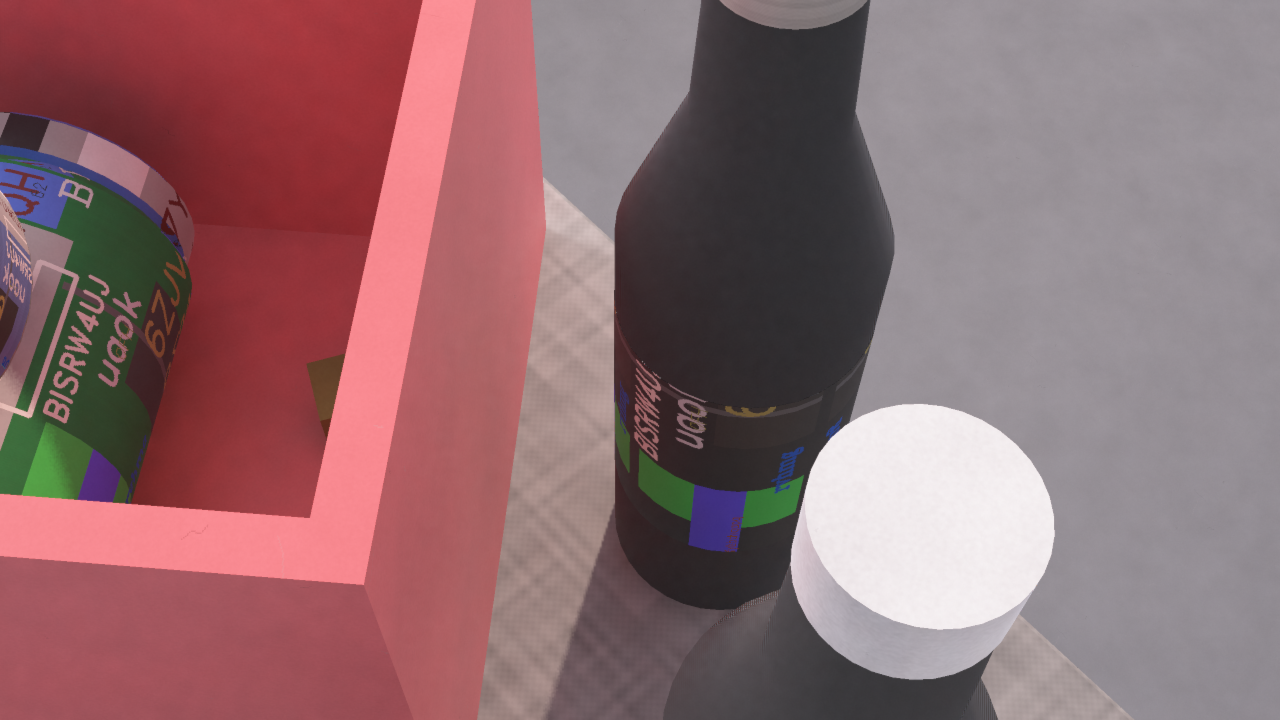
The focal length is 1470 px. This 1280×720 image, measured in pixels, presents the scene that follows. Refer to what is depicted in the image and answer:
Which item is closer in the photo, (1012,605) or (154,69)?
(1012,605)

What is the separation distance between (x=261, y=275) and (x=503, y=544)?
12.3cm

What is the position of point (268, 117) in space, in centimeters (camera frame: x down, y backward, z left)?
(-7.1, -43.2, 10.9)

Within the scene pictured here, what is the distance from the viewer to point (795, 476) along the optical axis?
0.353m

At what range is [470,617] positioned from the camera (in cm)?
36.9

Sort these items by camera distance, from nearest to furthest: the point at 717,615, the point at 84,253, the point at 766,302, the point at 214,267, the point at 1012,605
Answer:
the point at 1012,605 → the point at 766,302 → the point at 84,253 → the point at 717,615 → the point at 214,267

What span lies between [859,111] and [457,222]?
4.523 feet

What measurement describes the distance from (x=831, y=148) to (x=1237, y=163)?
4.829ft

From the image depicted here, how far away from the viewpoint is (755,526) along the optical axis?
370 mm

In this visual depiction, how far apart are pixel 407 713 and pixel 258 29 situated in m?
0.203

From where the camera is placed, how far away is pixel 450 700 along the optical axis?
34.5 cm

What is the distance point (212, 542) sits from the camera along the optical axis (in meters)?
0.240

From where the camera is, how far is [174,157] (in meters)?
0.452

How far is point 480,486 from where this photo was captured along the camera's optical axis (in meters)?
0.370

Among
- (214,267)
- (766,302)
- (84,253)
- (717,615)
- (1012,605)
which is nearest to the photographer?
(1012,605)

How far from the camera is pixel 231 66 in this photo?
41.5 centimetres

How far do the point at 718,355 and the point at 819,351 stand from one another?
0.021 m

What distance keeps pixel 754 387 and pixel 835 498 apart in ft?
0.438

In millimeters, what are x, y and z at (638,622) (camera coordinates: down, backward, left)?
(74, -414, 0)

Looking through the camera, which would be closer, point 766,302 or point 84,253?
point 766,302

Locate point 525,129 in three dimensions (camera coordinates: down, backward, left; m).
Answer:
(-0.064, -0.408, 0.032)

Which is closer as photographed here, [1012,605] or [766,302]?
[1012,605]

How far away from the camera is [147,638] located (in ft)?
0.873
